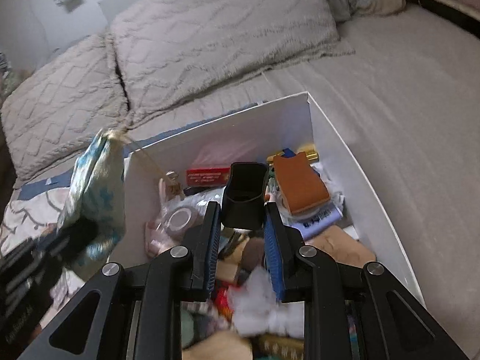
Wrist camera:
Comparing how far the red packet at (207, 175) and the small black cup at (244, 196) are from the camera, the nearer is the small black cup.
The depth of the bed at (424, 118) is 12 inches.
